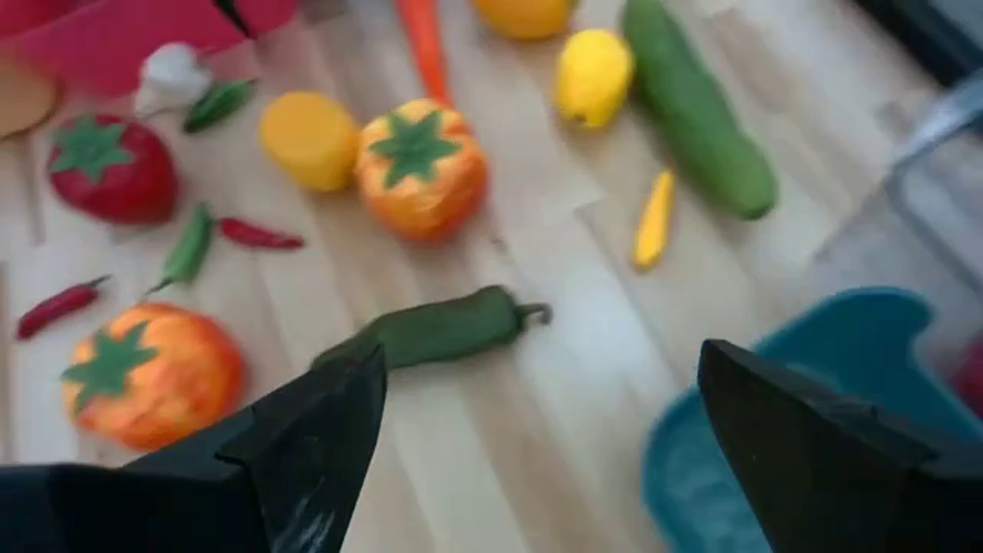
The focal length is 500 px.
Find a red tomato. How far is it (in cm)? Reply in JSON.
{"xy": [111, 168], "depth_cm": 29.1}
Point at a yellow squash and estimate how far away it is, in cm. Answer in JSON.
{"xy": [595, 63], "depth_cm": 29.9}
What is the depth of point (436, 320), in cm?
26.8
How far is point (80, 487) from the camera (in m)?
0.04
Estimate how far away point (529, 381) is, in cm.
28.2
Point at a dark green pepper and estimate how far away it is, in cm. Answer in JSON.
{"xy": [432, 332], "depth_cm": 26.5}
